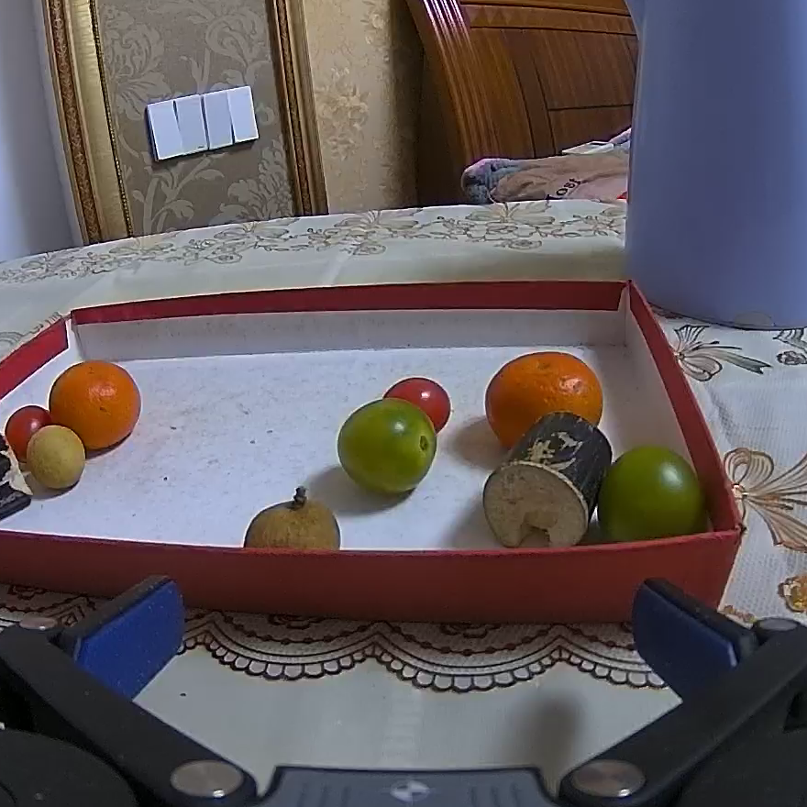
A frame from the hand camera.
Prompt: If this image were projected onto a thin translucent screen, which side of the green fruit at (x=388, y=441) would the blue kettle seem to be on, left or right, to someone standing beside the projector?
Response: right

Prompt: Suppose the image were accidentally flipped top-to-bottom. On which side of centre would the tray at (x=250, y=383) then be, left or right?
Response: left

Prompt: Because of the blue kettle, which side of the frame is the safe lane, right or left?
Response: left

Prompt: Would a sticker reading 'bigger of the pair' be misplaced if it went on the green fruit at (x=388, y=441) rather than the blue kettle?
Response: yes

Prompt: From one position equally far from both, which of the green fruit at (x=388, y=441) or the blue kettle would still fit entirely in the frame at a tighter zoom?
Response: the green fruit

